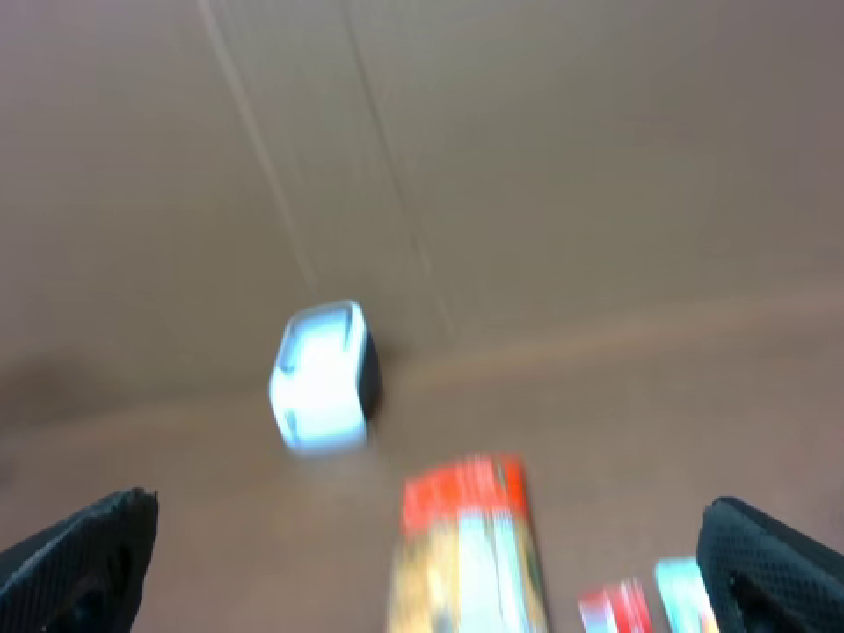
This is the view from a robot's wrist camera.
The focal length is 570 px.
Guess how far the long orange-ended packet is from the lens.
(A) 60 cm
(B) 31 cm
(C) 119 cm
B
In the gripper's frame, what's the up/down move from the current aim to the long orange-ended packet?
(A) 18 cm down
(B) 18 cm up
A
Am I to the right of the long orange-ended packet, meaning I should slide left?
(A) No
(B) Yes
A
